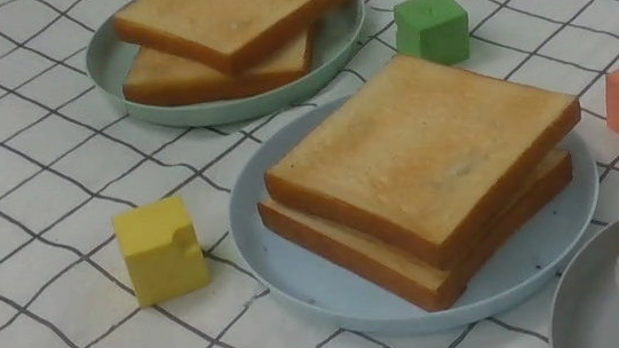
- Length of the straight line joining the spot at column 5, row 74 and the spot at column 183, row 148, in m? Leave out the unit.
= 0.181
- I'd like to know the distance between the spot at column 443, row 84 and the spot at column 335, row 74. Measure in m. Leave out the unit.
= 0.116
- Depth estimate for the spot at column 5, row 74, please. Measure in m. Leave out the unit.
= 0.726
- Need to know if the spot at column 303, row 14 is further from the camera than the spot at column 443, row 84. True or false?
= True.
